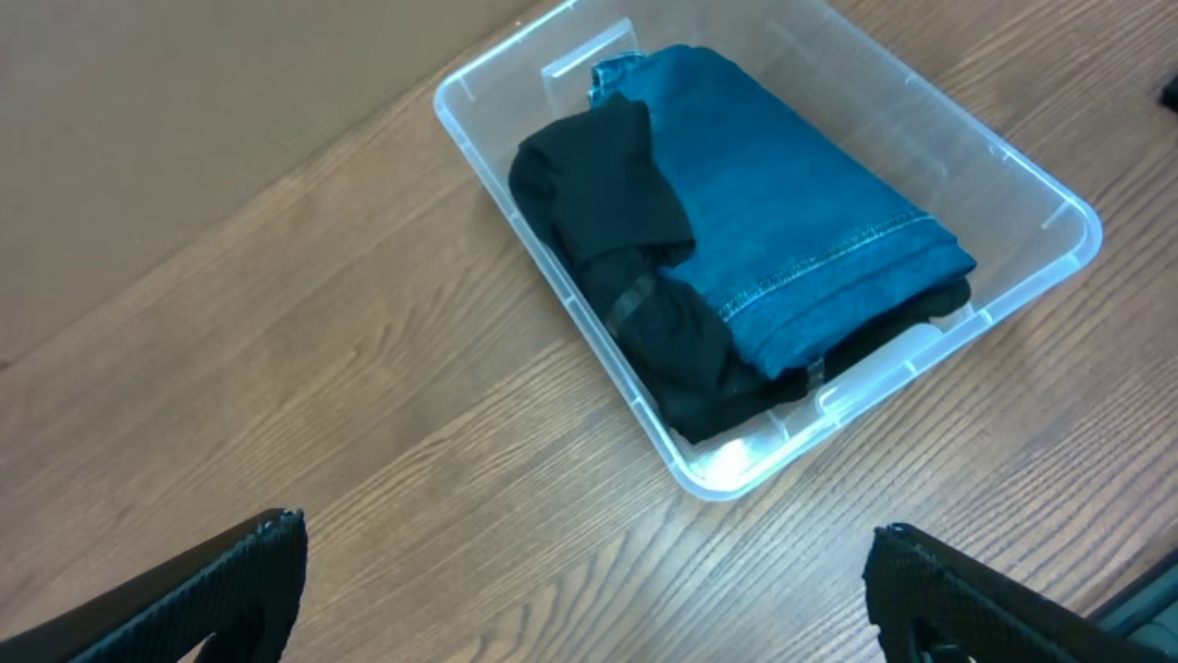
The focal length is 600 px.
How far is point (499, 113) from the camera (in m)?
0.51
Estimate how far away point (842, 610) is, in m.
0.40
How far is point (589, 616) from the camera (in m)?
0.43
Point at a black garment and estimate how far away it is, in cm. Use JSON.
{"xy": [591, 190], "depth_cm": 41.5}
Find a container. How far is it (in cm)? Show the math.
Pixel: (1024, 227)
Endpoints: (565, 305), (913, 74)
Apparent span = √((913 - 565)² + (305 - 74)²) = 418 px
Real span ≈ 27.3 cm
Depth = focal length × real span / apparent span = 600 × 27.3 / 418 = 39.2 cm
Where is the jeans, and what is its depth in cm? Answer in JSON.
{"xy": [819, 249], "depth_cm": 39.1}
